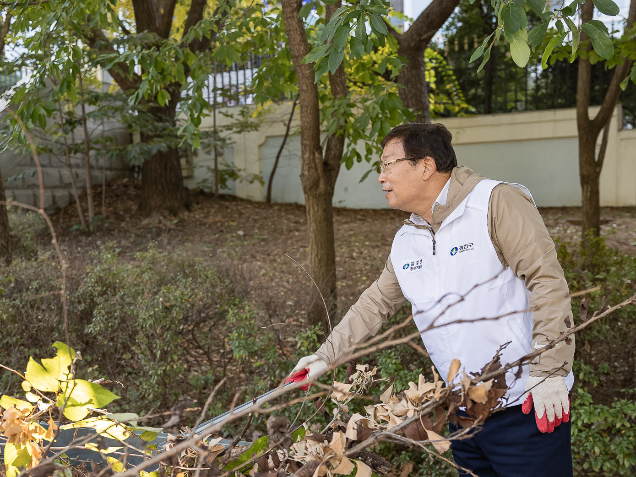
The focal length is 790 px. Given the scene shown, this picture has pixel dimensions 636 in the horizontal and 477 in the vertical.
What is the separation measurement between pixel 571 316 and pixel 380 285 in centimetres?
77

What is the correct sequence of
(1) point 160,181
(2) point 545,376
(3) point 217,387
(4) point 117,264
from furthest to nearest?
(1) point 160,181 > (4) point 117,264 > (2) point 545,376 > (3) point 217,387

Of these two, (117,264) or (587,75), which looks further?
(587,75)

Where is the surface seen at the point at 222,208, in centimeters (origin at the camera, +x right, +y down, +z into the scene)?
(-171, -54, 1407)

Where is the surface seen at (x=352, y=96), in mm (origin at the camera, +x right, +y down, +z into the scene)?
(234, -992, 5708)

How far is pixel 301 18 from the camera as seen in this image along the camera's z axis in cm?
485

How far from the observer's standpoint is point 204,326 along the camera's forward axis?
5411mm

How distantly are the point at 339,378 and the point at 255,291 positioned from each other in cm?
282

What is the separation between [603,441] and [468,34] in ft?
39.2

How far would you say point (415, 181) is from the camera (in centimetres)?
287

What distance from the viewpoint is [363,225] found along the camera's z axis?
41.9 ft

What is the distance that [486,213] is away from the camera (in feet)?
9.01

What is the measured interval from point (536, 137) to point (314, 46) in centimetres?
1076

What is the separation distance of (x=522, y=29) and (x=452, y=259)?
0.93 meters

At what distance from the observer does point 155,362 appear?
5.12 meters

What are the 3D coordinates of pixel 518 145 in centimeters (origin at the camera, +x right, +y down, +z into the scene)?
(341, -158, 1426)

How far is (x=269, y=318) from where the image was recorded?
538cm

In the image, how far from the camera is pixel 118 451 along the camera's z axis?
1.87m

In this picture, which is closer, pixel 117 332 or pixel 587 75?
pixel 117 332

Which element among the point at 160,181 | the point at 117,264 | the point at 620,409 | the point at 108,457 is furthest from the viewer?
the point at 160,181

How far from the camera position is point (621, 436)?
4276 millimetres

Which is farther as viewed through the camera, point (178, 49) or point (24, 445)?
point (178, 49)

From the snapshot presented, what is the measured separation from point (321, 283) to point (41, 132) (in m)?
8.95
